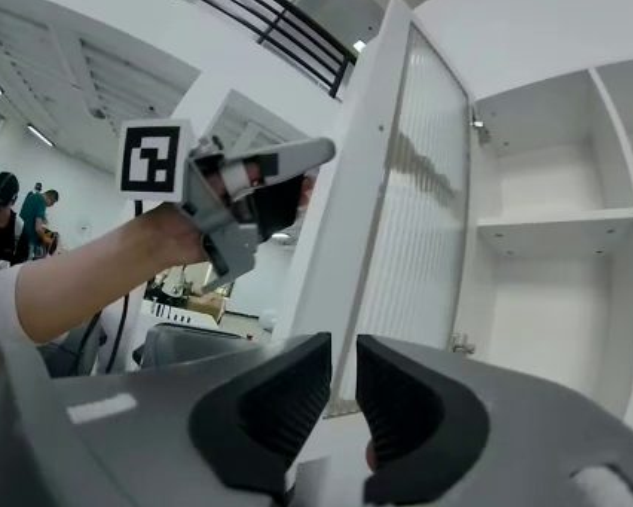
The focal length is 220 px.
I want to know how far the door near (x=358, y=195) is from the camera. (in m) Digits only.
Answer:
0.186
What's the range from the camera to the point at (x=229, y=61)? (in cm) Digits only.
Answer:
104.1
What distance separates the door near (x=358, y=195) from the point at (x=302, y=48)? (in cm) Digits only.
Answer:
212.6
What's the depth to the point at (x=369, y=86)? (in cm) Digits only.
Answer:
18.7
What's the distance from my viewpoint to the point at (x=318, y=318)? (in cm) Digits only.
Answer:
16.7
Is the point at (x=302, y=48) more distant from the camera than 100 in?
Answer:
no
